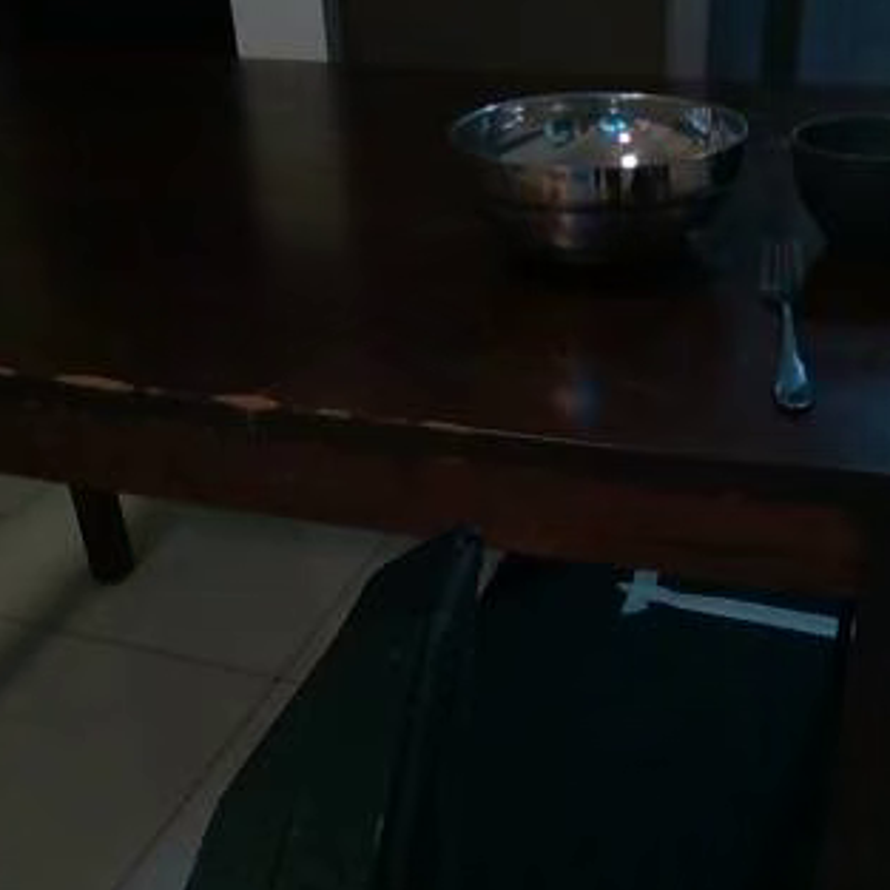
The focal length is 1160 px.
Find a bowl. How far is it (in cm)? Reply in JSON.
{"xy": [595, 177], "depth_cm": 56.6}
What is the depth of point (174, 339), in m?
0.56
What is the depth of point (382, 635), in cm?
8.6
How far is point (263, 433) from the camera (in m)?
0.50
